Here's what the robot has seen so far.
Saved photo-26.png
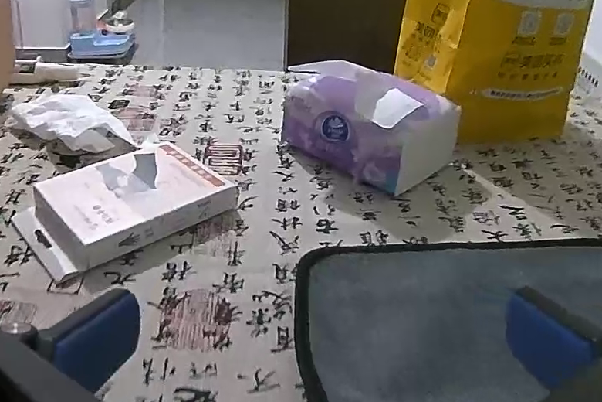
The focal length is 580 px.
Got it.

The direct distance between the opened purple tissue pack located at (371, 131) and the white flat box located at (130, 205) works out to 19 centimetres.
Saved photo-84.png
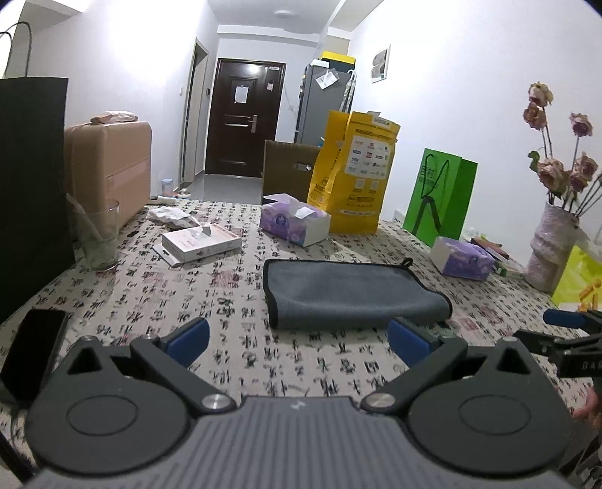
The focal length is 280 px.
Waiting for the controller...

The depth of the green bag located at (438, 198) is 70 centimetres.
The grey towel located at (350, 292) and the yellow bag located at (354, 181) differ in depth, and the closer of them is the grey towel.
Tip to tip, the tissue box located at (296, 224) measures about 16 centimetres.
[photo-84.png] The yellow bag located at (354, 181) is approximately 19 centimetres in width.
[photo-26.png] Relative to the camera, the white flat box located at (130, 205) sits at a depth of 39 centimetres.
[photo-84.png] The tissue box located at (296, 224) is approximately 9 centimetres in width.
